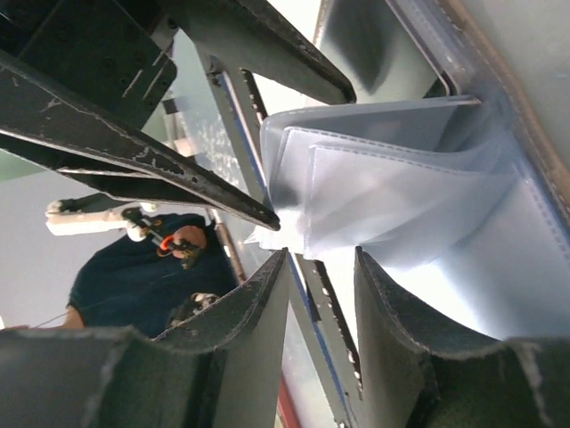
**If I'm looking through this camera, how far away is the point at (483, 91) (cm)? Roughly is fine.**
9 cm

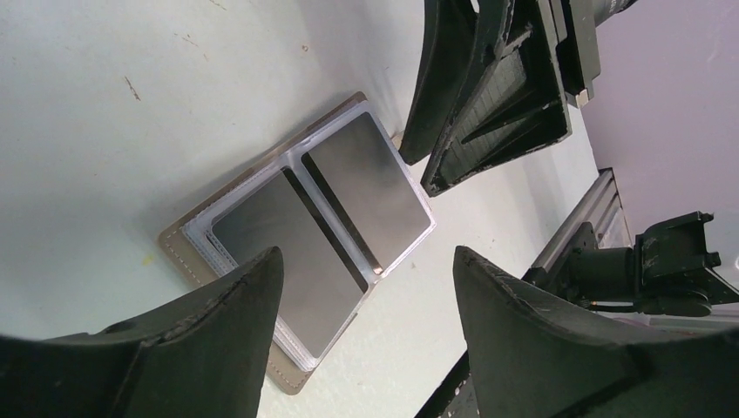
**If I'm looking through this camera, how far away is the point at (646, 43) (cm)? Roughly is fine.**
57 cm

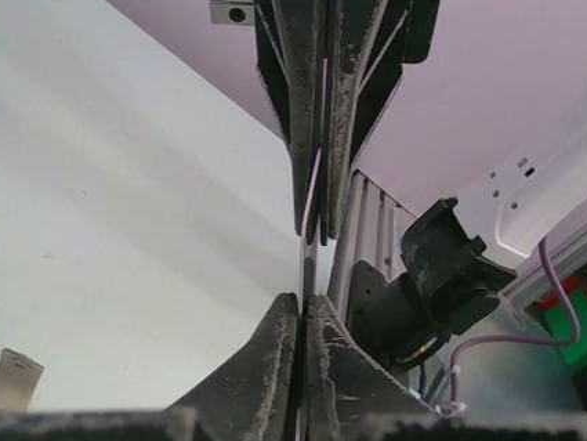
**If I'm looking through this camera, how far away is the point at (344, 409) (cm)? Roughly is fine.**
8 cm

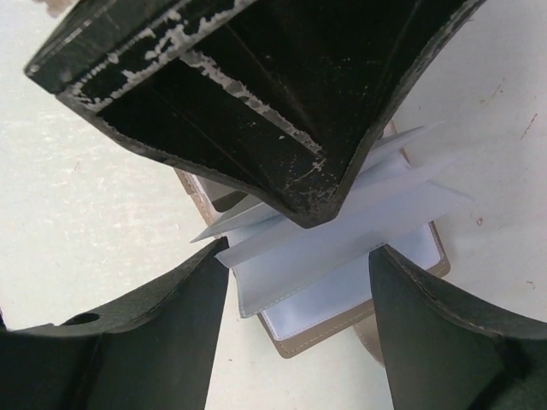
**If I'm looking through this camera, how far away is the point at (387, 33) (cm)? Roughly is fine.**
7 cm

